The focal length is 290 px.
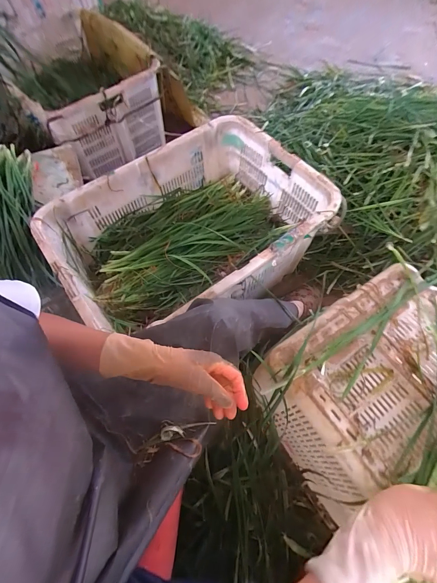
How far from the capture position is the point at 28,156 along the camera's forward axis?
88.1 centimetres

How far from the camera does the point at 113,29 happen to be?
1.013 m

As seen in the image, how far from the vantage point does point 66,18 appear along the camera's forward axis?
3.872ft

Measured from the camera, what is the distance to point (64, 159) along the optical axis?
35.69 inches

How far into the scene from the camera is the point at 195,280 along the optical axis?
2.554 ft

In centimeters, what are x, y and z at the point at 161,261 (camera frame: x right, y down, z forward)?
(-15.5, -8.2, 78.7)

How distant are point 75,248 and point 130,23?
1.206 m

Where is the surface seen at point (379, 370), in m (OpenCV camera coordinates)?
(0.298, 0.146, 0.533)

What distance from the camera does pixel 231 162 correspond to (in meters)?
0.997

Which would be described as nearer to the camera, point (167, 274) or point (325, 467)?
point (325, 467)

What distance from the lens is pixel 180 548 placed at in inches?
26.38

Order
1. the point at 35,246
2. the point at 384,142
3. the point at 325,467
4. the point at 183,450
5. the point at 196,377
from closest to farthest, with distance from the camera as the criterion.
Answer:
the point at 196,377, the point at 183,450, the point at 325,467, the point at 35,246, the point at 384,142

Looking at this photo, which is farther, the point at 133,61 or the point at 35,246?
the point at 133,61

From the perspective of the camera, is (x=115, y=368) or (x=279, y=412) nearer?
(x=115, y=368)

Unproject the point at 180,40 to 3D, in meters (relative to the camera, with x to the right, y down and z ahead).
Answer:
(-0.192, -1.256, 1.440)

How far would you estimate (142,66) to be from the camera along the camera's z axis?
3.309 ft

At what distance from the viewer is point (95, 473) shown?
340mm

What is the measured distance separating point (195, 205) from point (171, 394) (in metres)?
0.639

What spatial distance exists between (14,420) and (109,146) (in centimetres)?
109.6

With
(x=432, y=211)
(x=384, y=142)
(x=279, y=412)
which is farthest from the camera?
(x=384, y=142)

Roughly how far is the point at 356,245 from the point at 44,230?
0.954m

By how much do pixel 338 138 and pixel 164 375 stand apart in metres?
1.092

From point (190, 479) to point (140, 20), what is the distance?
1.805m
